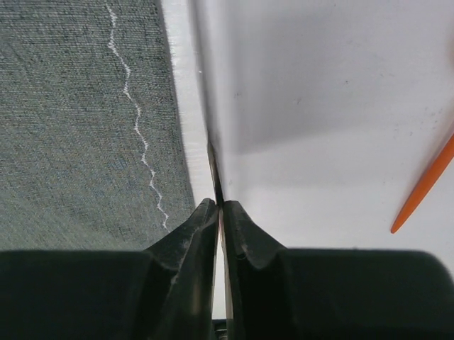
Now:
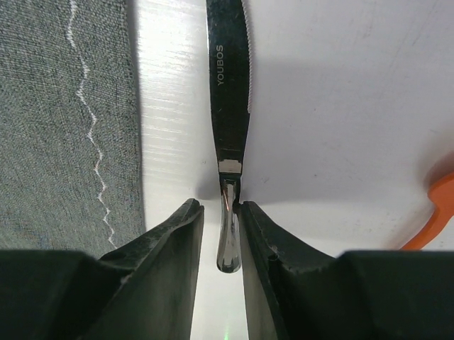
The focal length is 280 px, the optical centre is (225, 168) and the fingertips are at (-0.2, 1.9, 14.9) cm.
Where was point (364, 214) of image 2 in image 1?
[401, 115]
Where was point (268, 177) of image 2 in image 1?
[300, 97]
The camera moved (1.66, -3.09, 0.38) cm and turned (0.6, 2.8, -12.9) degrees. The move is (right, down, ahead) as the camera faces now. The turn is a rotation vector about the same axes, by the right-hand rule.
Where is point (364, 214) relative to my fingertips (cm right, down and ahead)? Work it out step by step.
Same point in image 1: (401, 115)
Lens distortion: small
With the camera's turn undone = (401, 115) rotated by (-0.6, -2.8, 12.9) degrees = (389, 157)
Parallax in y = 157 - 214 = -57 px
Pixels from centre = 157 - 168 = -11 px
Depth = (focal length * move down - pixels from centre * move ahead) / parallax = (280 * (-3.09) - (-11) * 0.38) / (-57) = (-865.2 - (-4.18)) / (-57) = -861.02 / (-57) = 15.1 cm
Right of the camera = (x - centre x) * depth / focal length = (364 - 225) * 15.1 / 280 = 7.5 cm
Down from the camera = (y - centre y) * depth / focal length = (214 - 168) * 15.1 / 280 = 2.5 cm
Offset = (right, down, depth) - fingertips = (7.5, 2.5, 15.1) - (-0.2, 1.9, 14.9) = (7.7, 0.6, 0.2) cm
Between the fingers? no
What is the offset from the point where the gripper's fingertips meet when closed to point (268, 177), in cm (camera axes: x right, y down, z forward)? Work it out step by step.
Same point in image 1: (300, 97)
Lens distortion: small
With the camera's turn undone = (300, 97) rotated by (-0.6, -2.8, 12.9) degrees = (299, 118)
Parallax in y = 118 - 177 = -59 px
Pixels from centre = 118 - 168 = -50 px
Depth = (focal length * move down - pixels from centre * move ahead) / parallax = (280 * (-3.09) - (-50) * 0.38) / (-59) = (-865.2 - (-19)) / (-59) = -846.2 / (-59) = 14.3 cm
Right of the camera = (x - centre x) * depth / focal length = (268 - 225) * 14.3 / 280 = 2.2 cm
Down from the camera = (y - centre y) * depth / focal length = (177 - 168) * 14.3 / 280 = 0.5 cm
Offset = (right, down, depth) - fingertips = (2.2, 0.5, 14.3) - (-0.2, 1.9, 14.9) = (2.4, -1.4, -0.6) cm
Between the fingers? maybe
